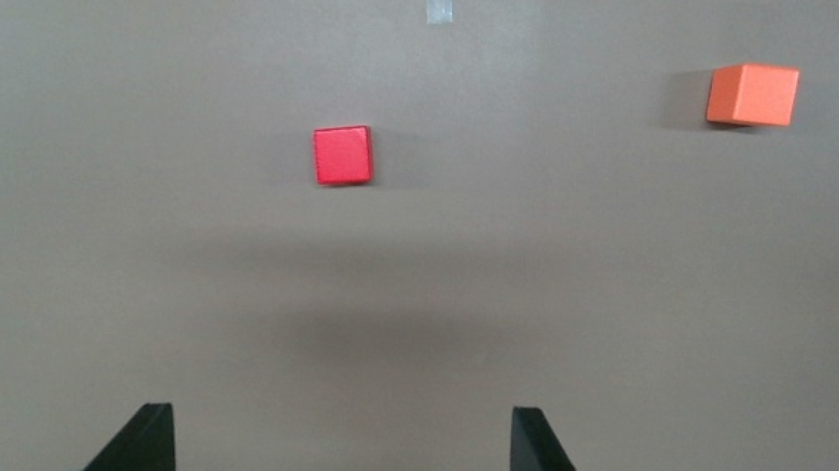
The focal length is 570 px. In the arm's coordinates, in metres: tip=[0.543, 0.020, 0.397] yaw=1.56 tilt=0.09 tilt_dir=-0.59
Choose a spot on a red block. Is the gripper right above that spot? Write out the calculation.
Red block: at (341, 148)
Where the gripper would land: (390, 201)
Gap right in the picture ~ -0.042 m
Gap up in the picture ~ 0.055 m
Picture right, in the arm's axes = (cos(yaw), sin(yaw)) = (cos(1.56), sin(1.56)) = (0.011, 1.000)
Picture up, in the arm's axes = (-sin(yaw), cos(yaw)) = (-1.000, 0.011)
Move = gap right * picture right + gap up * picture up = -0.042 * (0.011, 1.000) + 0.055 * (-1.000, 0.011) = (-0.055, -0.041) m
New position = tip + move = (0.543, 0.020) + (-0.055, -0.041) = (0.488, -0.021) m
Length of the move = sqrt((-0.055)**2 + (-0.041)**2) = 0.069 m
Lined up (within 0.02 m)? 0.069 >= 0.02, so no
